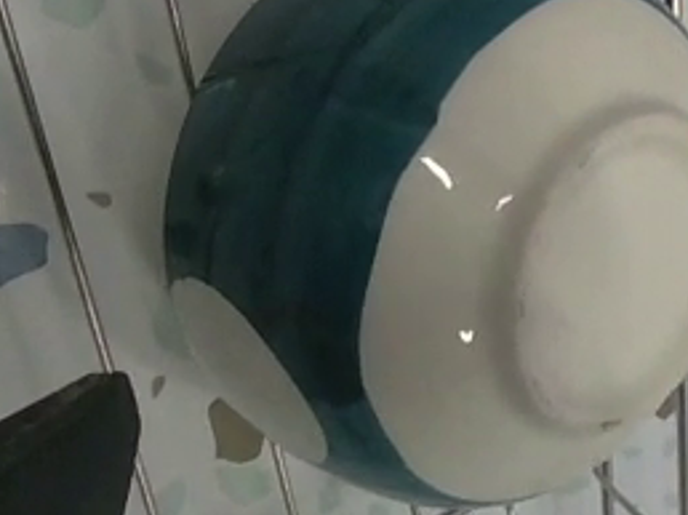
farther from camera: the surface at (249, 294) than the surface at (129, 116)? Nope
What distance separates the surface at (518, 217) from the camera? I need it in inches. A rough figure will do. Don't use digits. Six inches
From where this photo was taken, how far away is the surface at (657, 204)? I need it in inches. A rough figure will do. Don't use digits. Seven inches
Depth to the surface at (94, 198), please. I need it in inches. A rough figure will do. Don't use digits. Eight inches
